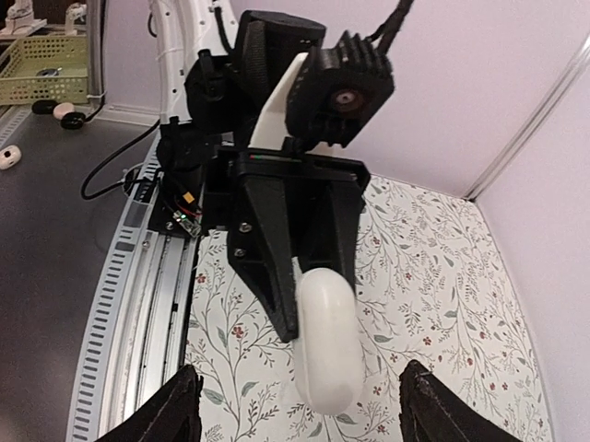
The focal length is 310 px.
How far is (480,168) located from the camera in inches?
30.84

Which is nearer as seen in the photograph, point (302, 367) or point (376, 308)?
point (302, 367)

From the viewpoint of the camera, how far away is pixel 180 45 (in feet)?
1.142

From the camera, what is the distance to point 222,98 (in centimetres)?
24.9

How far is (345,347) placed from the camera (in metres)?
0.117

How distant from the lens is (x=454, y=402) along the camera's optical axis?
63 mm

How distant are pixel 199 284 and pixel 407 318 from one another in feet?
1.102

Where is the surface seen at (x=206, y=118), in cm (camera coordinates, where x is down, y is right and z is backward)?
(-8.8, -7.9, -25.8)

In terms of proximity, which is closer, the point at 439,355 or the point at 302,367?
the point at 302,367

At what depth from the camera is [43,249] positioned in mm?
358

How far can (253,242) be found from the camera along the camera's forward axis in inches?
6.64

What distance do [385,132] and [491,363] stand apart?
21.63 inches

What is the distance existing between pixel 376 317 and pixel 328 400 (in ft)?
1.265

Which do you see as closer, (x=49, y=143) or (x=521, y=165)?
(x=49, y=143)

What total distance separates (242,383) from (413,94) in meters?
0.632

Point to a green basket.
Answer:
[42,69]

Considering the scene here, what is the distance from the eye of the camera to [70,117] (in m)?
0.503

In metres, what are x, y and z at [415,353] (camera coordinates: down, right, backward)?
(0.215, 0.191, -0.449)
